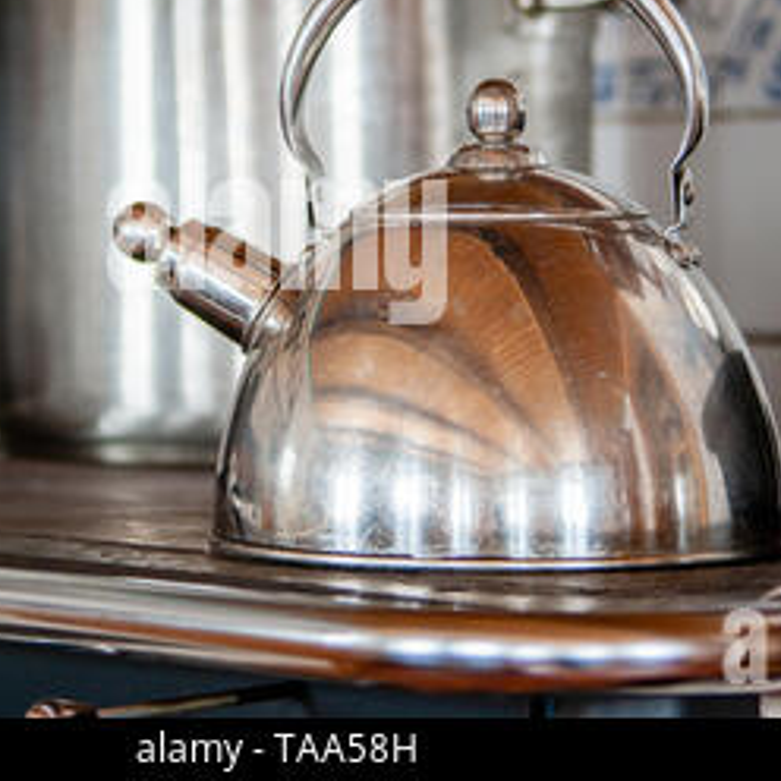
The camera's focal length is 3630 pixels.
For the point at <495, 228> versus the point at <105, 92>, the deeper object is the point at <105, 92>.
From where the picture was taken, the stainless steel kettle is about 1.25 m away.
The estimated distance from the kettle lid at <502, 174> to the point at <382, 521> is 0.15 m.
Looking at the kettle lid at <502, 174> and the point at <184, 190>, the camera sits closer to the kettle lid at <502, 174>.
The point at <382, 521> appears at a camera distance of 1.24 m.
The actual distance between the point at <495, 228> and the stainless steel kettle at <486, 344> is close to 0.05 m.
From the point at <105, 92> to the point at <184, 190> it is 0.06 m.
